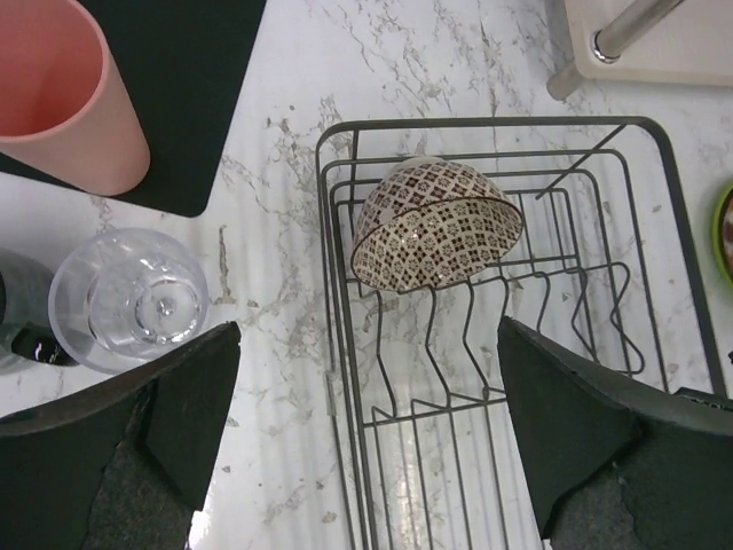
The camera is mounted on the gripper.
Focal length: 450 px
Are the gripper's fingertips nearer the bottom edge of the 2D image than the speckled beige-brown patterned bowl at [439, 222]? yes
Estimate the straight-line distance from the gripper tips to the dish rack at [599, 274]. 34.2 cm
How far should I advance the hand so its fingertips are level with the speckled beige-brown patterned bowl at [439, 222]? 12.3 cm
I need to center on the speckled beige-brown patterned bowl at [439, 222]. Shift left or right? right
